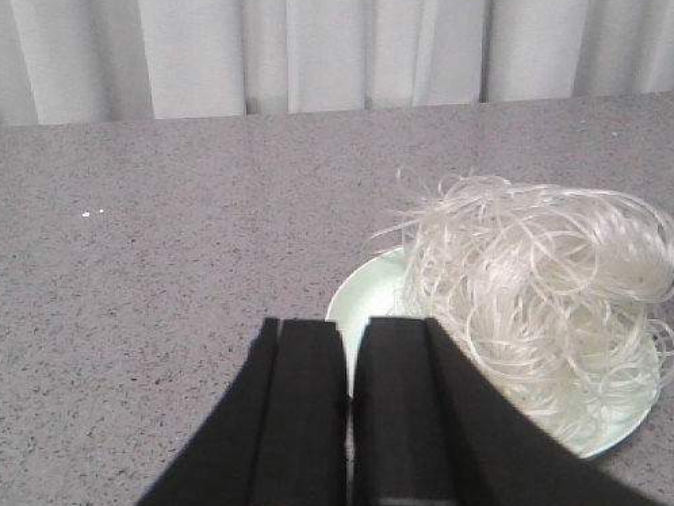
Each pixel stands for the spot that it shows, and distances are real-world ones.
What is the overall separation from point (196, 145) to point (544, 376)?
1.378ft

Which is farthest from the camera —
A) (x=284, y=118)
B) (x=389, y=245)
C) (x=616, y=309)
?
(x=284, y=118)

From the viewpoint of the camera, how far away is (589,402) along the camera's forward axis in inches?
13.08

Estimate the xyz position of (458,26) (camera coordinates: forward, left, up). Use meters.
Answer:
(0.661, -0.123, 0.231)

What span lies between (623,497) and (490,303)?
0.927 feet

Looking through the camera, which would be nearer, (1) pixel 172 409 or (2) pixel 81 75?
(1) pixel 172 409

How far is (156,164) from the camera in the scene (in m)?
0.603

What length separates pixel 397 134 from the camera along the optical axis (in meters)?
0.646

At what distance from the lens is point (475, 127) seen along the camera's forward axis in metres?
0.659

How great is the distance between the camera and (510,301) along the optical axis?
341 mm

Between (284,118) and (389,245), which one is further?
(284,118)

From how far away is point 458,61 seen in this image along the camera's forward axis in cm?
68.5

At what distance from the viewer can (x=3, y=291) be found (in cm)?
45.3

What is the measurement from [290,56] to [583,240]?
0.413 meters

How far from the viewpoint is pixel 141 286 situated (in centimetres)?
45.6

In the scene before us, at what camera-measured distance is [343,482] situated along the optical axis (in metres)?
0.080

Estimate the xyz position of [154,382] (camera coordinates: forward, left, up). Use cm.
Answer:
(38.2, 10.2, -7.2)

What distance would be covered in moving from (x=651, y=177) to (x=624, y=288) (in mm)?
274

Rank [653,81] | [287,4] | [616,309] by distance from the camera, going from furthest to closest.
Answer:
[653,81], [287,4], [616,309]

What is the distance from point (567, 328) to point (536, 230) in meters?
0.053

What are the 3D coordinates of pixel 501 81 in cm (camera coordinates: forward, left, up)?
(72.0, -18.2, 18.9)

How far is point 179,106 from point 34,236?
23.3cm

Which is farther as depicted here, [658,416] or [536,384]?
[658,416]
